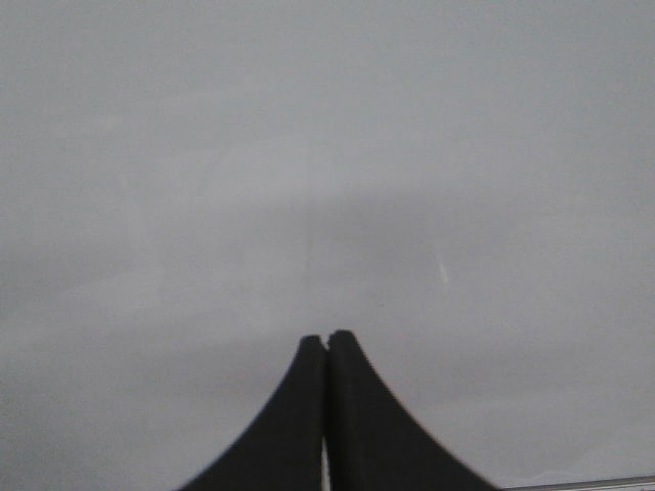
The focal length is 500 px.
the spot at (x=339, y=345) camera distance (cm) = 10.7
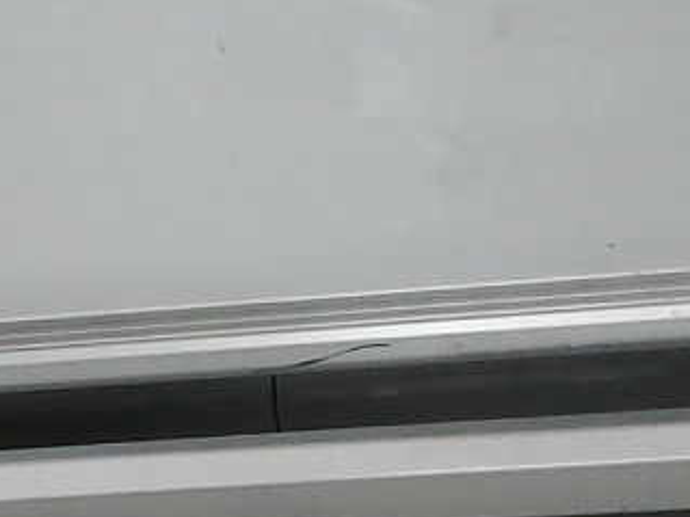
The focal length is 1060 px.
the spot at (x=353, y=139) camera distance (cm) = 21.5
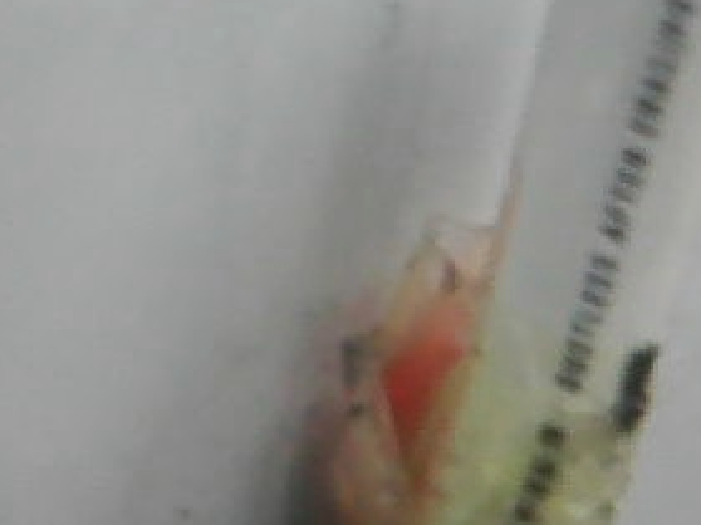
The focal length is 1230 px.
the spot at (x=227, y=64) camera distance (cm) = 9.6
